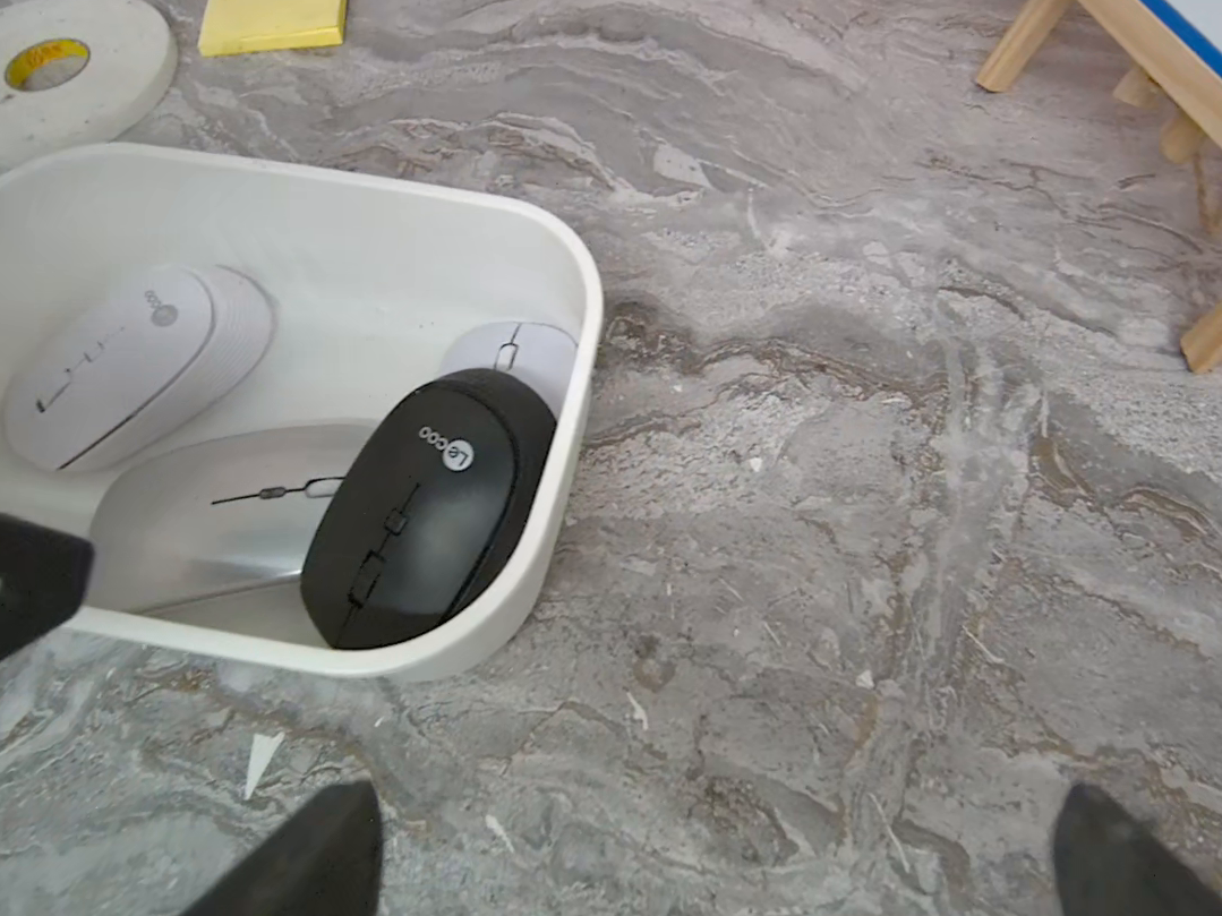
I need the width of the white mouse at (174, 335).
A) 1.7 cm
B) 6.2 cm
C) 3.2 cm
B
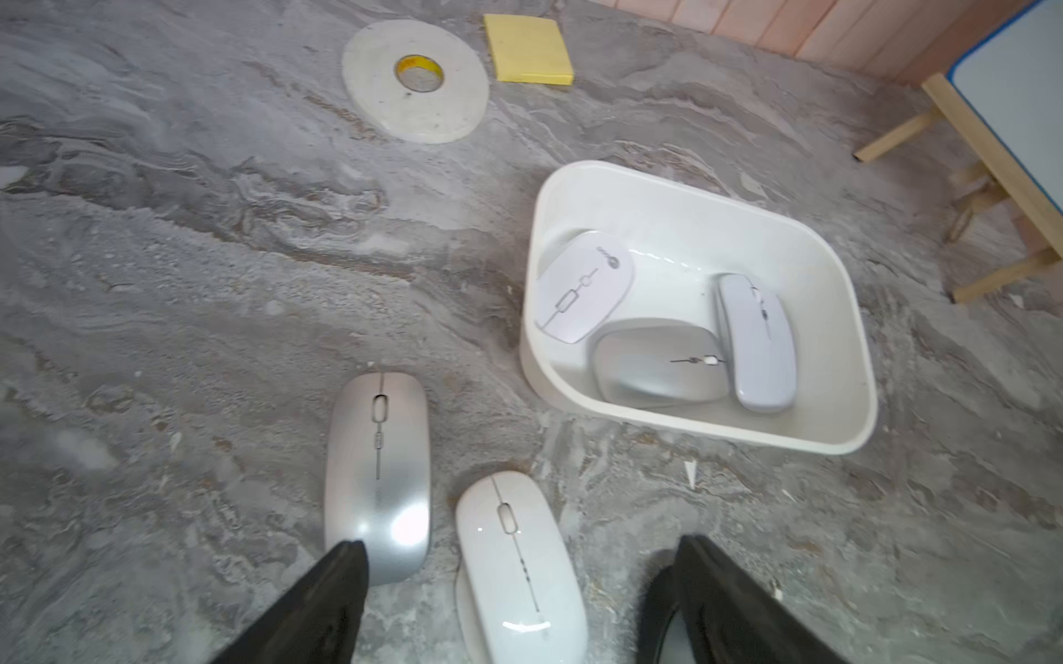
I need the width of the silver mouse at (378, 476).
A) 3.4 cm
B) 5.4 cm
B
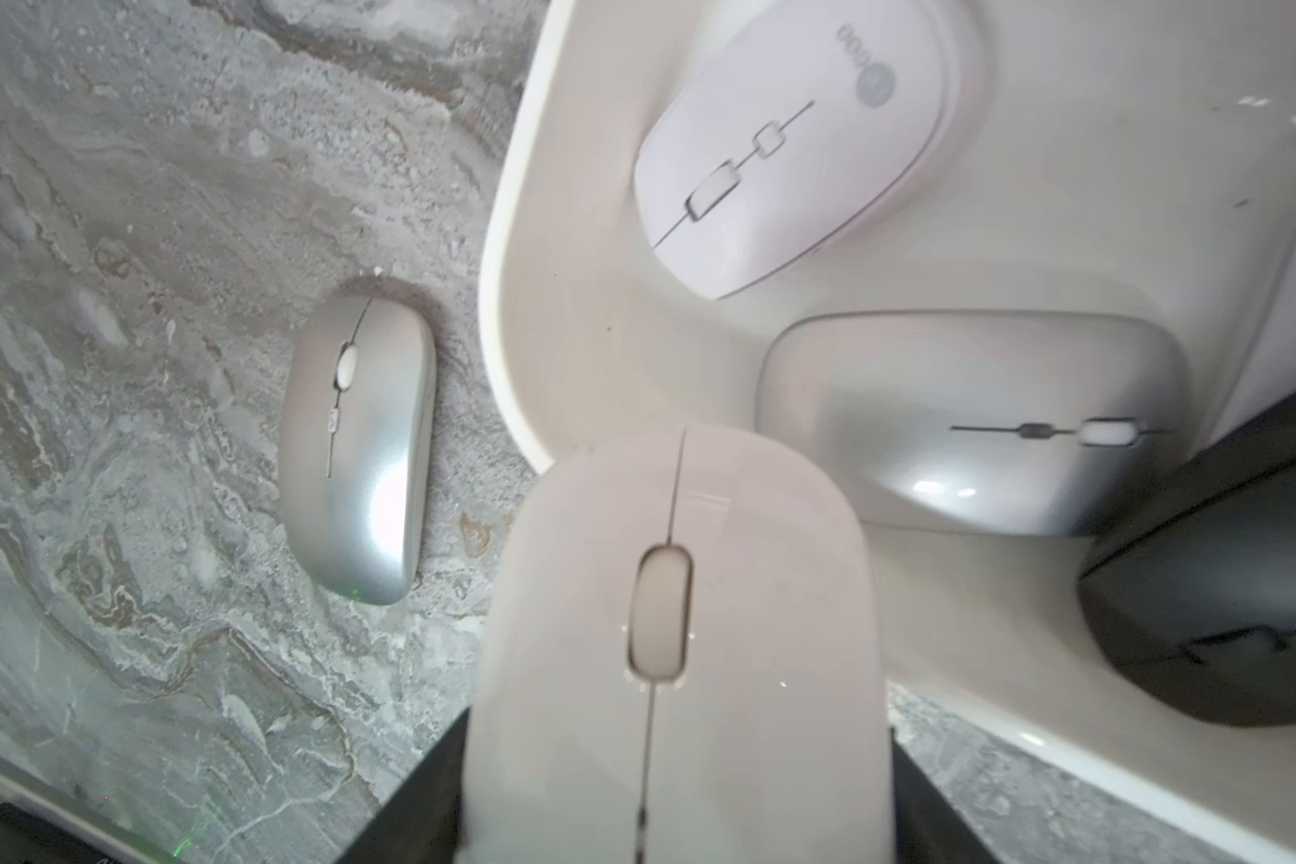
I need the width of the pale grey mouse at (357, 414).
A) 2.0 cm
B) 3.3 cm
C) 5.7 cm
C
